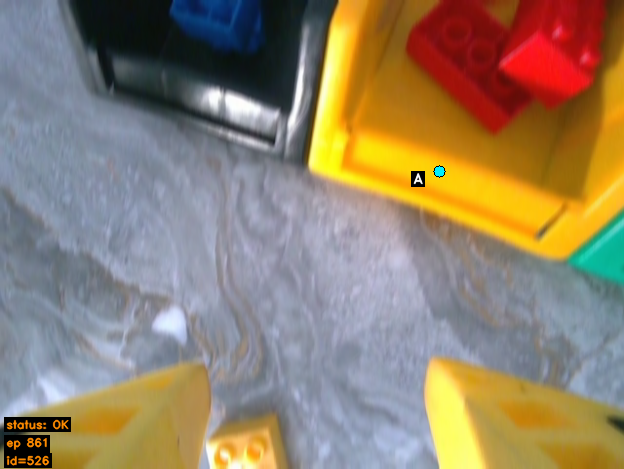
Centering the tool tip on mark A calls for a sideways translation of 5cm to the right.
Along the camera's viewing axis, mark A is 16cm out.
